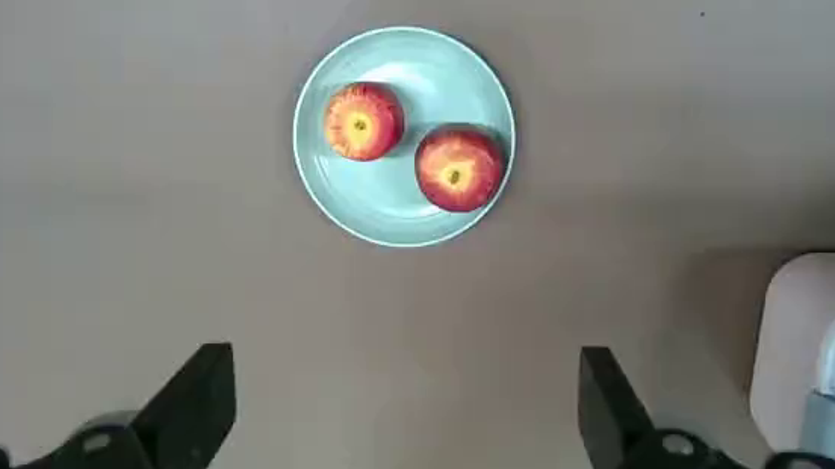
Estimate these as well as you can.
Input: Approach-axis distance from fingertips to the plate near [404, 215], please. Measure in millimetres. Reply in plain English.
Output: About 393 millimetres along the axis.
Input: From the wrist camera view, is the plate near [404, 215] on the gripper's left side? True or false?
Output: True
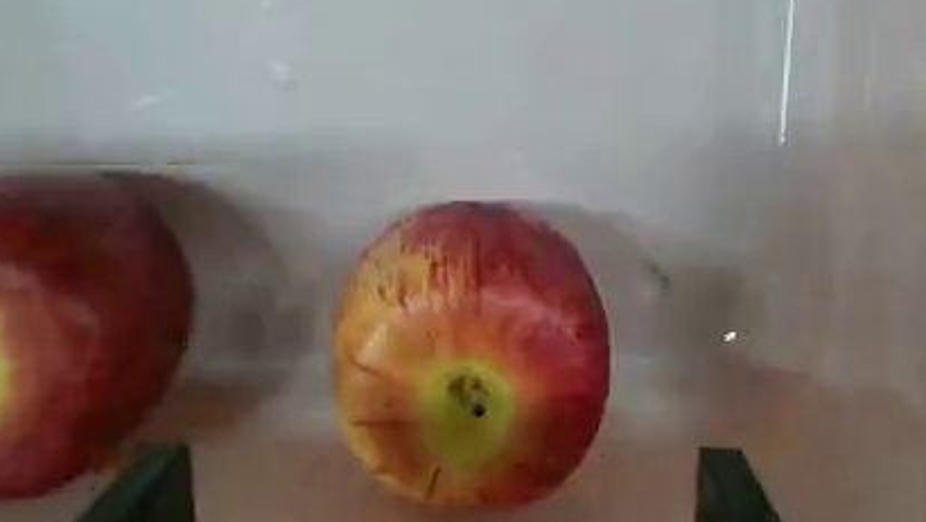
Input: Approach-axis distance from fingertips to the apple, please. Measure in millimetres. Reply in plain English.
Output: About 29 millimetres along the axis.
